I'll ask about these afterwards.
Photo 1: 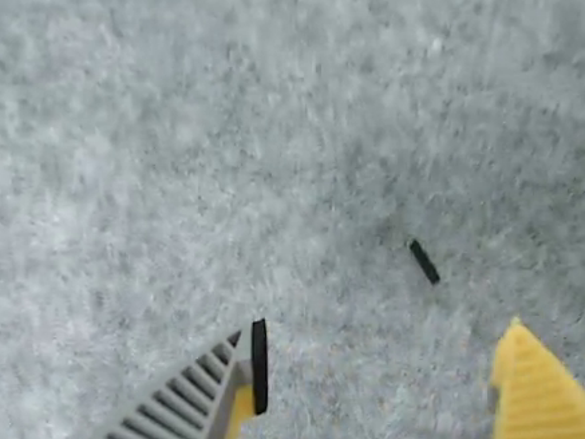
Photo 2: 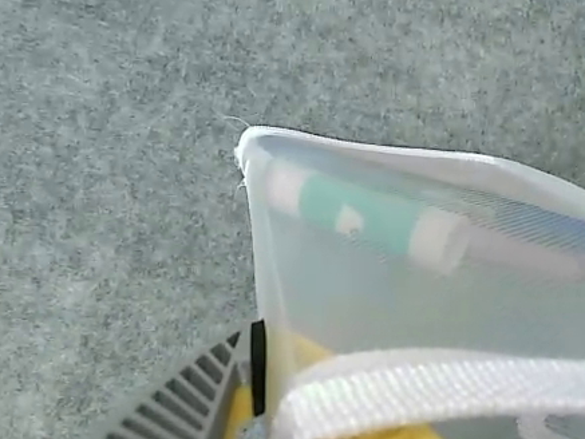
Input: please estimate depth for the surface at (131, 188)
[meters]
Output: I'd say 0.279 m.
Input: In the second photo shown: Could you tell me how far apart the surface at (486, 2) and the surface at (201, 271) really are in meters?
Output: About 0.191 m apart.
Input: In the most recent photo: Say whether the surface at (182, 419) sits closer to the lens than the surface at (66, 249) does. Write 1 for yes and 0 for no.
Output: 1
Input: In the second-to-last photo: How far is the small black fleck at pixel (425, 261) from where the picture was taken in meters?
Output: It's roughly 0.162 m from the lens.
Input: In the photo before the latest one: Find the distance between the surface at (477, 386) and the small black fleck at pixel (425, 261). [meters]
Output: About 0.041 m.
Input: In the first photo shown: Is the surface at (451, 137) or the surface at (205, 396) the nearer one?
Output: The surface at (205, 396) is closer to the camera.
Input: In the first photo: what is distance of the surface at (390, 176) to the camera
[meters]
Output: That's 0.159 m.
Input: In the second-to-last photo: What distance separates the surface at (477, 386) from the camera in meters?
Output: It's roughly 0.171 m from the lens.
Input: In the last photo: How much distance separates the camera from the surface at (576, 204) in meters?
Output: Around 0.299 m.
